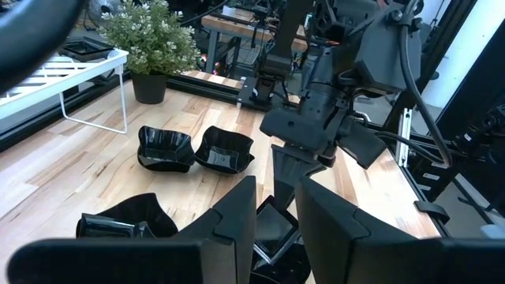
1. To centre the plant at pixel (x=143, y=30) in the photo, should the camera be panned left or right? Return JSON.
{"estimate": "left"}
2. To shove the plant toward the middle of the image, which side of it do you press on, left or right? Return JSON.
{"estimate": "left"}
